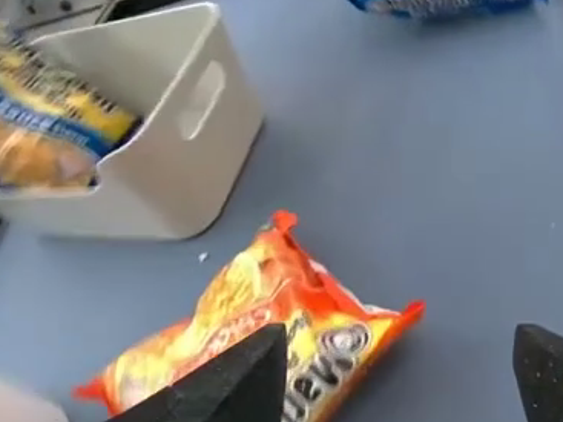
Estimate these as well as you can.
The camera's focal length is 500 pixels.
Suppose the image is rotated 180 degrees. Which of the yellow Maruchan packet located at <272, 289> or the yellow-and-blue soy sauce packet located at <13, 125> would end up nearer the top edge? The yellow Maruchan packet.
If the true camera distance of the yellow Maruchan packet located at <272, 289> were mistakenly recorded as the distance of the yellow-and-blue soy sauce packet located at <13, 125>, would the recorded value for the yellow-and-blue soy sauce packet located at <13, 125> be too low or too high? Too low.
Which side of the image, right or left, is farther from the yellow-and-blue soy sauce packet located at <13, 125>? Right.
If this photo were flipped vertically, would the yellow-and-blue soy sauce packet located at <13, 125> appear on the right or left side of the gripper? Left.
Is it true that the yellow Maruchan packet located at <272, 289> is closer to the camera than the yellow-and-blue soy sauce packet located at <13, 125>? Yes.
